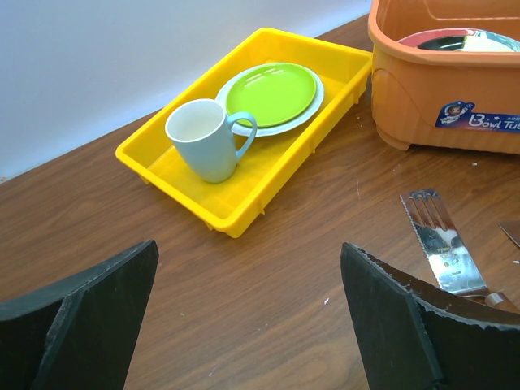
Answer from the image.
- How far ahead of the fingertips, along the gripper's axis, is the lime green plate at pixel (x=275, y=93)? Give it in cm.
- 39.2cm
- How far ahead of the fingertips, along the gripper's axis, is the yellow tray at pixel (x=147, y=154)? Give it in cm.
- 31.4cm
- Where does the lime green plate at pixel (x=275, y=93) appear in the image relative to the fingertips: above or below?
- above
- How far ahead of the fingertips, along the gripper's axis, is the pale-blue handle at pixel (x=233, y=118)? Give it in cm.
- 27.5cm
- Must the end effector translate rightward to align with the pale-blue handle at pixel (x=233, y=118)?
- no
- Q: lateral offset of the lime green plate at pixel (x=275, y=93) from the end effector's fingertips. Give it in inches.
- 1.1in right
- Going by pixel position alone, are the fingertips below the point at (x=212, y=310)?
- no
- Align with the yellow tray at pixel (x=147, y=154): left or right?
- left
